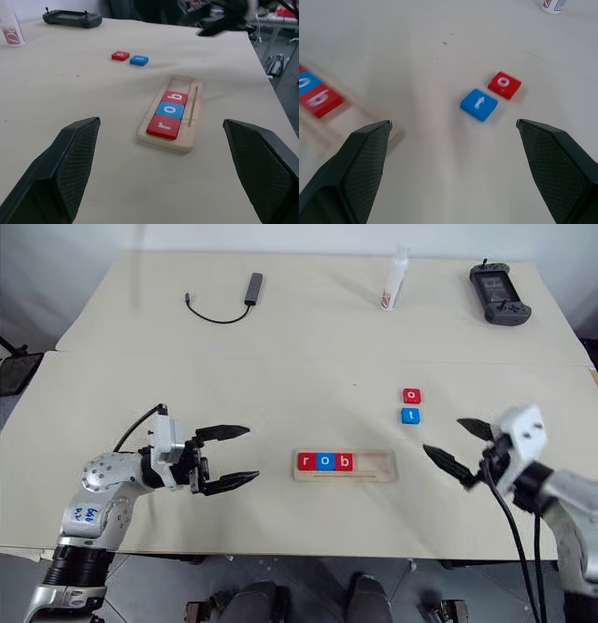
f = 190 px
Point [375, 182] is less than 30 millimetres from camera, true? Reply YES or NO.
NO.

Which of point [318, 66] and the loose blocks at [479, 104] is at the front, depth-wise?
The loose blocks at [479, 104].

I'm checking: the wooden tray at [346, 116] further than 340 millimetres from the camera? Reply YES or NO.
NO.

Tell me which of point [550, 157] and point [492, 98] is more distant from the lens.
Point [492, 98].

